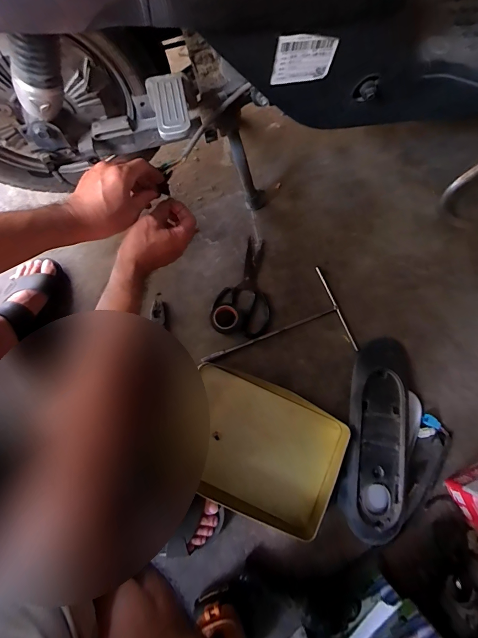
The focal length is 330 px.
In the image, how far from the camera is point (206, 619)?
519mm

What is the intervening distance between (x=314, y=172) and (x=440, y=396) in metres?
0.569

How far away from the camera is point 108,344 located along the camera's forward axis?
1.240 feet

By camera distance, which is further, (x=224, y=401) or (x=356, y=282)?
(x=356, y=282)

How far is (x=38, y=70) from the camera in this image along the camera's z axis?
0.352 m

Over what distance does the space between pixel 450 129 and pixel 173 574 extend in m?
1.181

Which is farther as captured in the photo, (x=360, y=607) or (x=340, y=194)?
(x=340, y=194)

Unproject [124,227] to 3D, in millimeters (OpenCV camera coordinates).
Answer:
(-151, -120, 427)

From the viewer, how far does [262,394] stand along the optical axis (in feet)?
2.117

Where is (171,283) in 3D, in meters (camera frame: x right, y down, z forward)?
(-0.148, -0.078, 0.711)

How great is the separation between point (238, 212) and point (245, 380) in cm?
38.3

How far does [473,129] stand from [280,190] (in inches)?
21.77

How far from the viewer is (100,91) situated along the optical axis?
0.514 m

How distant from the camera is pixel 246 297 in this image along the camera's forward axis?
700mm

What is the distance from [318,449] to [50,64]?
2.299ft

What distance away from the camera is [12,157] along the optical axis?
1.881ft

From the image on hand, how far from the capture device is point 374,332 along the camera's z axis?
2.312 feet

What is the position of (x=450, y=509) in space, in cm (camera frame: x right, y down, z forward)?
(40.7, 36.6, 62.6)

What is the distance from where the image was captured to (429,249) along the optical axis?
29.20 inches

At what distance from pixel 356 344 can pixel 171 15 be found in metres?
0.605

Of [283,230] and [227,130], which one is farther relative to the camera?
[283,230]
